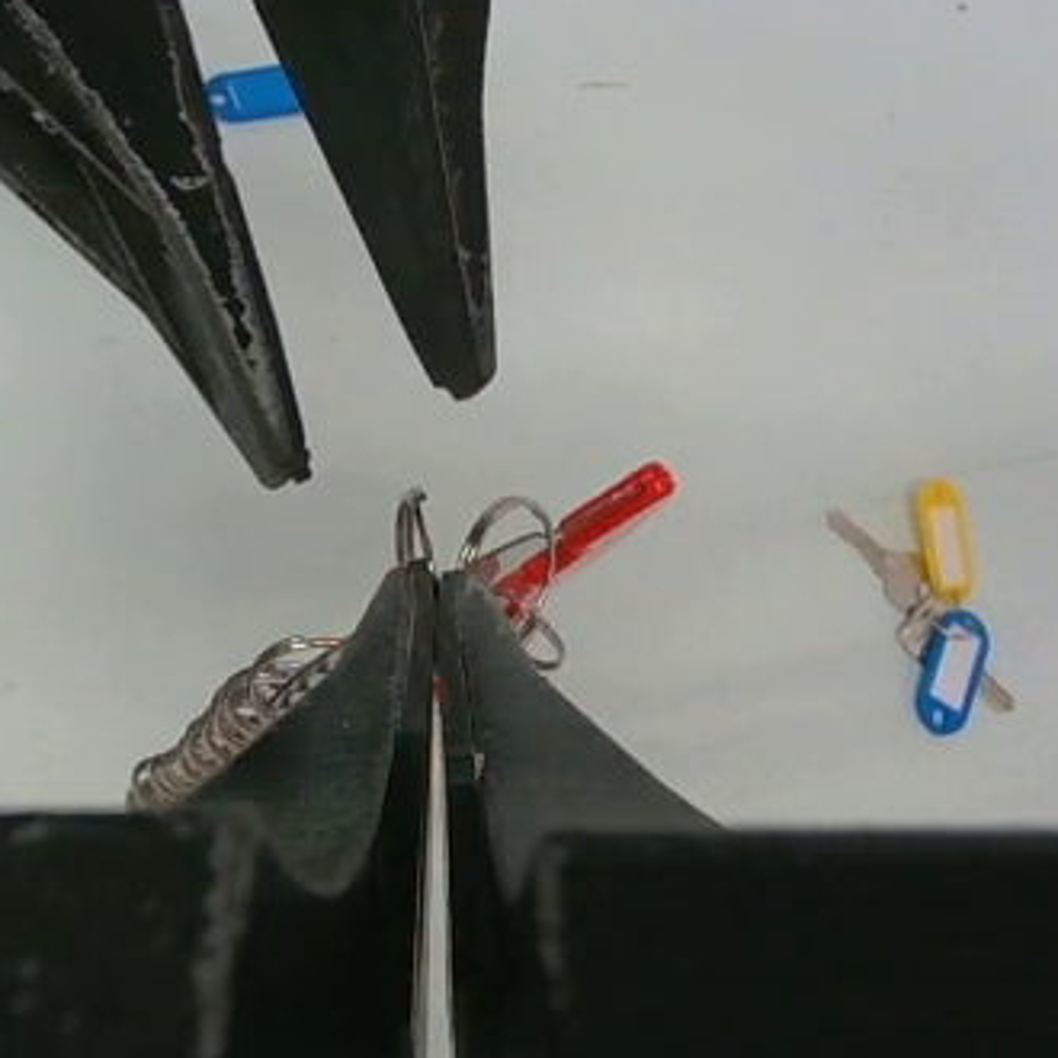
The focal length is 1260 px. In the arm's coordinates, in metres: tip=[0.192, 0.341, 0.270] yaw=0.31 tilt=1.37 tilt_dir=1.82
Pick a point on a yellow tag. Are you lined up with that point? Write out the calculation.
Yellow tag: at (940, 517)
Spot straight below the gripper: (196, 886)
Offset right in the image ≈ 0.271 m
Offset up in the image ≈ 0.143 m
Image right, in the arm's axes = (cos(yaw), sin(yaw)) = (cos(0.31), sin(0.31)) = (0.952, 0.305)
Image up, in the arm's axes = (-sin(yaw), cos(yaw)) = (-0.305, 0.952)
Move = offset right × image right + offset up × image up = 0.271 × (0.952, 0.305) + 0.143 × (-0.305, 0.952) = (0.214, 0.219) m
Target = tip + move = (0.192, 0.341) + (0.214, 0.219) = (0.406, 0.560) m
Length of the move = √(0.214² + 0.219²) = 0.306 m
Lined up (within 0.02 m)? 0.306 ≥ 0.02, so no
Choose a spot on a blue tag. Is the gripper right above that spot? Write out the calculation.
Blue tag: at (957, 655)
Spot straight below the gripper: (196, 886)
Offset right in the image ≈ 0.270 m
Offset up in the image ≈ 0.090 m
Image right, in the arm's axes = (cos(yaw), sin(yaw)) = (cos(0.31), sin(0.31)) = (0.952, 0.305)
Image up, in the arm's axes = (-sin(yaw), cos(yaw)) = (-0.305, 0.952)
Move = offset right × image right + offset up × image up = 0.270 × (0.952, 0.305) + 0.090 × (-0.305, 0.952) = (0.230, 0.168) m
Target = tip + move = (0.192, 0.341) + (0.230, 0.168) = (0.422, 0.509) m
Length of the move = √(0.230² + 0.168²) = 0.285 m
Lined up (within 0.02 m)? 0.285 ≥ 0.02, so no
